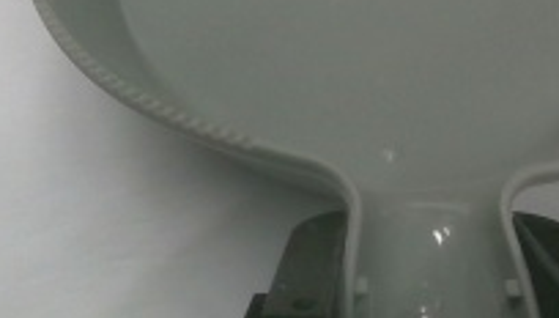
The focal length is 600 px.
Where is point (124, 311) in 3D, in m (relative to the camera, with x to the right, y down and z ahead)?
(-0.041, 0.041, 0.164)

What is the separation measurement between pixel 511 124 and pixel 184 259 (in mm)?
106

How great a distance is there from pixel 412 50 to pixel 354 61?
0.79 inches

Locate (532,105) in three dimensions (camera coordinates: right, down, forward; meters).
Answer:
(0.081, -0.017, 0.182)

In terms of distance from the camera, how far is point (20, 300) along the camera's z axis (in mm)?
166

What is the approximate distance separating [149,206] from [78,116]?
3.9 cm

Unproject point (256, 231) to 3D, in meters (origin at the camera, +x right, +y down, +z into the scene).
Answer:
(-0.006, 0.022, 0.178)

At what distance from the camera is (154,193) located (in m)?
0.185

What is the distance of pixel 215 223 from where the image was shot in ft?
0.590

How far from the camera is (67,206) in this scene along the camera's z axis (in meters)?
0.181

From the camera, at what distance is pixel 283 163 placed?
0.110 meters

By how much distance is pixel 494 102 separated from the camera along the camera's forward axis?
0.607 feet

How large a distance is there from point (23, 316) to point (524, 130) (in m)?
0.151

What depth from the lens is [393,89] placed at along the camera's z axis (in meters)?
0.192

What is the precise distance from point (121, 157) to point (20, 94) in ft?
0.127

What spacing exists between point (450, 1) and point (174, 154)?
107 millimetres

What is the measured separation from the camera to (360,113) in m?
0.187

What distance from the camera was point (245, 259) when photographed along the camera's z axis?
0.173m
